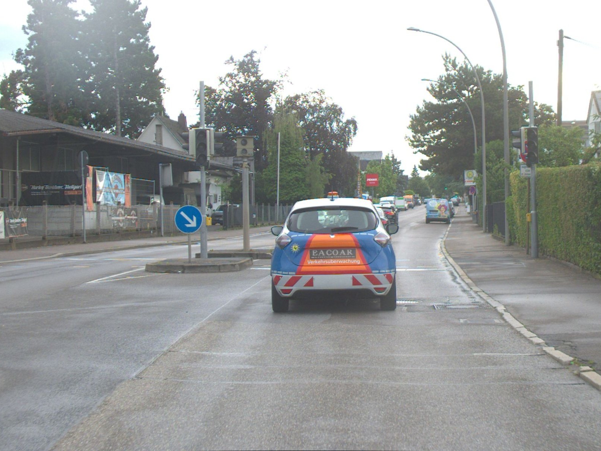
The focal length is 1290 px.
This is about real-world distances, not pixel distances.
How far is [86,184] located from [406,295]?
106 ft

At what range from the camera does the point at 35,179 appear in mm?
50505

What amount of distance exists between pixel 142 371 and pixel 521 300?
8382mm

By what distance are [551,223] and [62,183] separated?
24540 millimetres

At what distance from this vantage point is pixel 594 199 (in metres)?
23.4

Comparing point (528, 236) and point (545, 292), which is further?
point (528, 236)

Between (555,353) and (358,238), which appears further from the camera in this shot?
(358,238)

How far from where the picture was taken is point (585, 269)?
24.7 metres

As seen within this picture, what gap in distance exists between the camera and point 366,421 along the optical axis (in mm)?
8835

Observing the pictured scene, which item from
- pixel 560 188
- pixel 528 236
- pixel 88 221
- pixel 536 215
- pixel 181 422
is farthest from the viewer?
pixel 88 221

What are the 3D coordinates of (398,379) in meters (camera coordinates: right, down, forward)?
(0.83, 1.29, 10.90)

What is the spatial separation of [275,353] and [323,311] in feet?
13.5

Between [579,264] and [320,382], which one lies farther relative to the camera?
[579,264]

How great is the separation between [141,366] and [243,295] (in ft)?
26.9

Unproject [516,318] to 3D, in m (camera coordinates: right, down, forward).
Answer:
(2.71, 1.15, 16.12)

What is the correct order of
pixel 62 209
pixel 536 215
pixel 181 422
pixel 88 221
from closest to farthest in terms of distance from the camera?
pixel 181 422 < pixel 536 215 < pixel 88 221 < pixel 62 209

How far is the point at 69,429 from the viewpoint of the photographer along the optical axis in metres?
8.52

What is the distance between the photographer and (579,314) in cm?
1605

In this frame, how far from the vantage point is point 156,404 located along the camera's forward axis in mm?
9429

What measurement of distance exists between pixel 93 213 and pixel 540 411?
139ft

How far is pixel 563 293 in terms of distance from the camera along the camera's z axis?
19.6 meters

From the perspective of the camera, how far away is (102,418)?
28.7ft

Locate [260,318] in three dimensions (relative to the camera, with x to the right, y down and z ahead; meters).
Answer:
(-0.50, 1.18, 16.40)
